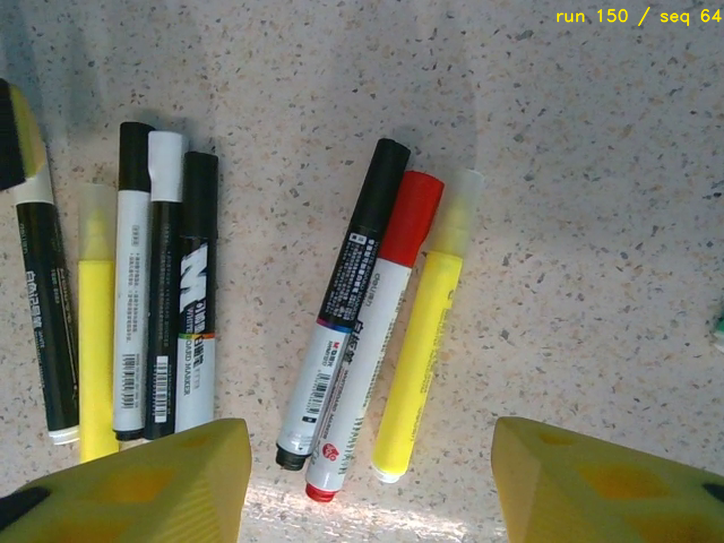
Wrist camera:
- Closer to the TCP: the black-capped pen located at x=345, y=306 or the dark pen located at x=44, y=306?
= black-capped pen
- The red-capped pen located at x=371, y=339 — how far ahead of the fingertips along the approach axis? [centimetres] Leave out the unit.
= 8.3
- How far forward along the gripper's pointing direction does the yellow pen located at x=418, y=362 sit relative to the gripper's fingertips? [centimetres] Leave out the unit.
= 7.8
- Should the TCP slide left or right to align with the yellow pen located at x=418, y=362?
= right
